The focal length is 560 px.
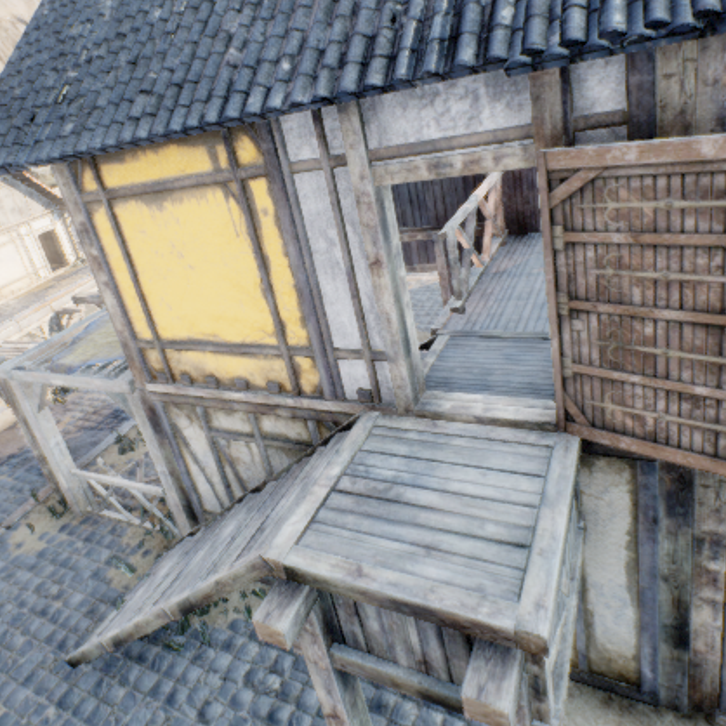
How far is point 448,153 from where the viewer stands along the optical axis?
3.90 m

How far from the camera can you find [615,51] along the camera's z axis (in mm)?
2747

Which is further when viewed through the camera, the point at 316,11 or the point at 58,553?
the point at 58,553

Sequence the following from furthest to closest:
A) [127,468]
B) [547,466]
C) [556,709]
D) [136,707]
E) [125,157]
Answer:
[127,468] → [136,707] → [125,157] → [547,466] → [556,709]

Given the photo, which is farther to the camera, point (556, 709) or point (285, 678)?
point (285, 678)

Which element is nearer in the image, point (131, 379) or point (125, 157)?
point (125, 157)

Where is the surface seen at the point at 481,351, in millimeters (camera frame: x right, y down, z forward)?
(1279, -163, 6204)

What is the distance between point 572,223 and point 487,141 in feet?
2.60

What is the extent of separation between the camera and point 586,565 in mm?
5319

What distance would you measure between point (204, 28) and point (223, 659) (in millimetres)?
6847

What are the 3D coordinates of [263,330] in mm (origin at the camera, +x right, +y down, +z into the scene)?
(-1019, -350, 5542)

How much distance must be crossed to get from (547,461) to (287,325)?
2.58 meters

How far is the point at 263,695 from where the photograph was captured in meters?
6.50

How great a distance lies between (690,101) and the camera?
3.22 m

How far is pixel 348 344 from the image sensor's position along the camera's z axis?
17.0 ft

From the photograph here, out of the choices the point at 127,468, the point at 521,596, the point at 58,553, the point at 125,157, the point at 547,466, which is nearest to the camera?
the point at 521,596

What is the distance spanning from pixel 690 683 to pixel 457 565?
11.0ft

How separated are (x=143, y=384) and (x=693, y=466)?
226 inches

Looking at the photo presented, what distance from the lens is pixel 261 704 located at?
6415mm

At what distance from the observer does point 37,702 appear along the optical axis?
6860 millimetres

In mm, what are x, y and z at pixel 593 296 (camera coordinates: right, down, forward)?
(1534, -475, 3831)

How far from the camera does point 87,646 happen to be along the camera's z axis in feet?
21.6

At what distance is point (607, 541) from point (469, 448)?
1508 mm
